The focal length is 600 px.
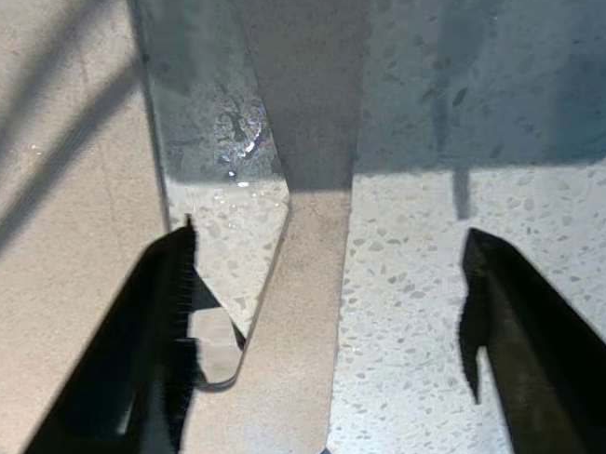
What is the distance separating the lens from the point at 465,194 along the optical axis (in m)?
0.161

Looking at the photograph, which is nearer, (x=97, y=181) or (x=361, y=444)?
(x=97, y=181)

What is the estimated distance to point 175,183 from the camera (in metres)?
0.150

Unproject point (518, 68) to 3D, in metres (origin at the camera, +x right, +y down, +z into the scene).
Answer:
(0.048, -0.035, 0.141)

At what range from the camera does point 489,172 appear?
0.518 feet

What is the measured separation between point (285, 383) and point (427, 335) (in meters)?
0.050

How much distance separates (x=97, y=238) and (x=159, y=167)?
28 millimetres

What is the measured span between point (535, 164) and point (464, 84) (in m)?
0.032

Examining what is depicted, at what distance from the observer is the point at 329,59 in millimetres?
133

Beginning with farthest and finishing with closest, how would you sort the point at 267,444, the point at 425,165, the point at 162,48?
the point at 267,444 → the point at 425,165 → the point at 162,48

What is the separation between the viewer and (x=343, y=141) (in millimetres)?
146

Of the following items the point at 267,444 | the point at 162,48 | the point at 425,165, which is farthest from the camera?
the point at 267,444

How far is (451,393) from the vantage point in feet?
0.714

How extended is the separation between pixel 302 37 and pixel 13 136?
6.9cm

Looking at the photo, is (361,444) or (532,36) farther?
(361,444)

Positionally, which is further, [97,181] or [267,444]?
[267,444]

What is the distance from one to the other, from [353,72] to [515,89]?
0.128ft

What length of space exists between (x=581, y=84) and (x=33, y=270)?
0.146 metres

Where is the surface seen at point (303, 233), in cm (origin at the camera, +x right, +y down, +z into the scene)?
(0.0, 0.2, 16.2)

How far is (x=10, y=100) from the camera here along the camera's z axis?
132mm

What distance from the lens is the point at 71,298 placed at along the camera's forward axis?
0.169 m

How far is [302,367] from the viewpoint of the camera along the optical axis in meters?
0.196

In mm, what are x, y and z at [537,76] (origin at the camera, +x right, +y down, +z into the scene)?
(53, -34, 143)
